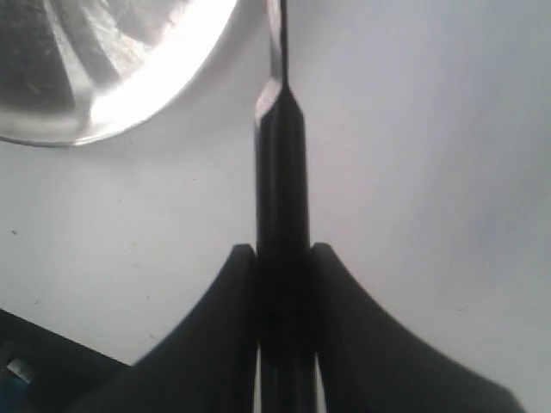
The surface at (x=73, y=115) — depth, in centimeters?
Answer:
It's 25.3 centimeters away.
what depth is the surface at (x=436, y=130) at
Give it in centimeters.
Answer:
That's 20.8 centimeters.
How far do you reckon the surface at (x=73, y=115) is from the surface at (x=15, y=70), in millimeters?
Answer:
About 41 millimeters.
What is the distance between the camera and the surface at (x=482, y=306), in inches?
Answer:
Estimated at 9.0 inches.
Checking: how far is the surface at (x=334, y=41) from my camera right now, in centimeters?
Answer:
20.7 centimeters, roughly.
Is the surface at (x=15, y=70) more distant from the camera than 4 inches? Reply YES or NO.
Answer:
YES.
